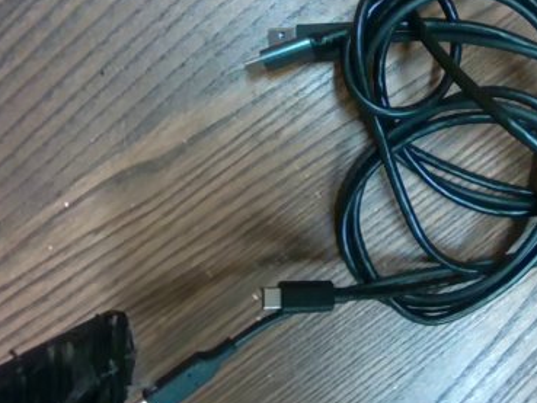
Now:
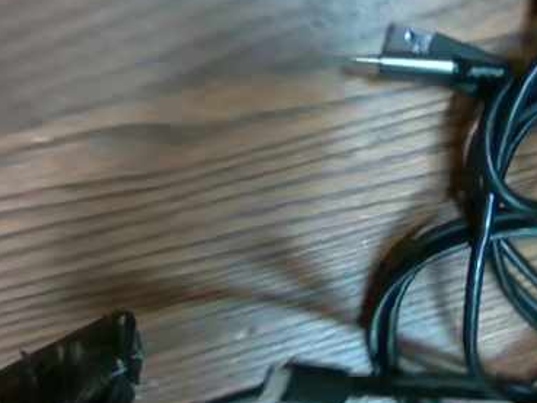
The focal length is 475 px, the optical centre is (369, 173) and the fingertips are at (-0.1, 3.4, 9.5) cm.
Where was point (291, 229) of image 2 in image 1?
[260, 203]
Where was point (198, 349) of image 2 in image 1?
[229, 318]
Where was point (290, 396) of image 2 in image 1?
[288, 306]
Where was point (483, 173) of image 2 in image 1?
[360, 104]
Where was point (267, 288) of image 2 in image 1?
[261, 253]
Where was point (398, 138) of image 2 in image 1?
[307, 110]
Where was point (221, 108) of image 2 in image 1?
[177, 135]
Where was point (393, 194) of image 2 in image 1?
[322, 150]
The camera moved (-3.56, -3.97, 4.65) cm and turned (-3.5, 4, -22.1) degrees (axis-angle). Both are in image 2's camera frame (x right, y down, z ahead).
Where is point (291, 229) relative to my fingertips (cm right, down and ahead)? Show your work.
In image 1: (260, 203)
Lens distortion: small
Without the rotation = (260, 203) rotated by (3.5, -4, 22.1) degrees = (227, 124)
Parallax in y = 124 − 229 = -105 px
Pixels from centre = 124 − 173 = -49 px
Depth = (focal length × move down − pixels from centre × move ahead) / parallax = (475 × (-3.97) − (-49) × 4.65) / (-105) = (-1885.75 − (-227.85)) / (-105) = -1657.9 / (-105) = 15.8 cm
Right of the camera = (x − centre x) × depth / focal length = (291 − 369) × 15.8 / 475 = -2.6 cm
Down from the camera = (y − centre y) × depth / focal length = (229 − 173) × 15.8 / 475 = 1.9 cm
Offset = (right, down, depth) − fingertips = (-2.6, 1.9, 15.8) − (-0.1, 3.4, 9.5) = (-2.5, -1.5, 6.3) cm
Between the fingers? no
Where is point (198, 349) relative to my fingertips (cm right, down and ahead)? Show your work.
In image 1: (229, 318)
Lens distortion: small
Without the rotation = (229, 318) rotated by (3.5, -4, 22.1) degrees = (155, 221)
Parallax in y = 221 − 349 = -128 px
Pixels from centre = 221 − 173 = 48 px
Depth = (focal length × move down − pixels from centre × move ahead) / parallax = (475 × (-3.97) − 48 × 4.65) / (-128) = (-1885.75 − 223.2) / (-128) = -2108.95 / (-128) = 16.5 cm
Right of the camera = (x − centre x) × depth / focal length = (198 − 369) × 16.5 / 475 = -5.9 cm
Down from the camera = (y − centre y) × depth / focal length = (349 − 173) × 16.5 / 475 = 6.1 cm
Offset = (right, down, depth) − fingertips = (-5.9, 6.1, 16.5) − (-0.1, 3.4, 9.5) = (-5.8, 2.7, 7.0) cm
Between the fingers? no
